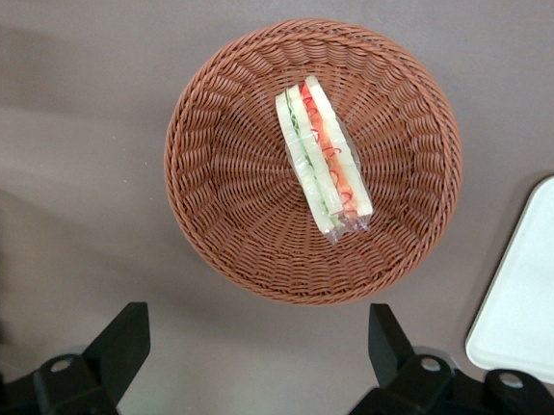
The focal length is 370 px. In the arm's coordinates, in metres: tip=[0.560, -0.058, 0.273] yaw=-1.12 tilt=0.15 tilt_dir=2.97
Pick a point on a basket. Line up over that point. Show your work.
Basket: pixel (228, 194)
Going straight down, the gripper lands at: (298, 166)
Offset right in the picture ~ -0.080 m
Offset up in the picture ~ -0.029 m
Picture right, in the arm's axes = (cos(yaw), sin(yaw)) = (cos(-1.12), sin(-1.12)) = (0.436, -0.900)
Picture up, in the arm's axes = (-sin(yaw), cos(yaw)) = (0.900, 0.436)
Move = offset right * picture right + offset up * picture up = -0.080 * (0.436, -0.900) + (-0.029) * (0.900, 0.436) = (-0.061, 0.059) m
Goal = tip + move = (0.560, -0.058) + (-0.061, 0.059) = (0.499, 0.001) m
Length of the move = sqrt((-0.061)**2 + 0.059**2) = 0.085 m
Lined up before moving (within 0.02 m)? 0.085 >= 0.02, so no
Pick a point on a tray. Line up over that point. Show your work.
Tray: pixel (547, 299)
Going straight down, the gripper lands at: (298, 166)
Offset right in the picture ~ 0.300 m
Offset up in the picture ~ -0.164 m
Picture right, in the arm's axes = (cos(yaw), sin(yaw)) = (cos(-1.12), sin(-1.12)) = (0.436, -0.900)
Picture up, in the arm's axes = (-sin(yaw), cos(yaw)) = (0.900, 0.436)
Move = offset right * picture right + offset up * picture up = 0.300 * (0.436, -0.900) + (-0.164) * (0.900, 0.436) = (-0.017, -0.342) m
Goal = tip + move = (0.560, -0.058) + (-0.017, -0.342) = (0.543, -0.400) m
Length of the move = sqrt((-0.017)**2 + (-0.342)**2) = 0.342 m
Lined up before moving (within 0.02 m)? 0.342 >= 0.02, so no
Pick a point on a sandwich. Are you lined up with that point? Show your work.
Sandwich: pixel (324, 156)
Going straight down, the gripper lands at: (298, 166)
Offset right in the picture ~ 0.028 m
Offset up in the picture ~ 0.032 m
Picture right, in the arm's axes = (cos(yaw), sin(yaw)) = (cos(-1.12), sin(-1.12)) = (0.436, -0.900)
Picture up, in the arm's axes = (-sin(yaw), cos(yaw)) = (0.900, 0.436)
Move = offset right * picture right + offset up * picture up = 0.028 * (0.436, -0.900) + 0.032 * (0.900, 0.436) = (0.041, -0.011) m
Goal = tip + move = (0.560, -0.058) + (0.041, -0.011) = (0.601, -0.069) m
Length of the move = sqrt(0.041**2 + (-0.011)**2) = 0.042 m
Lined up (within 0.02 m)? 0.042 >= 0.02, so no
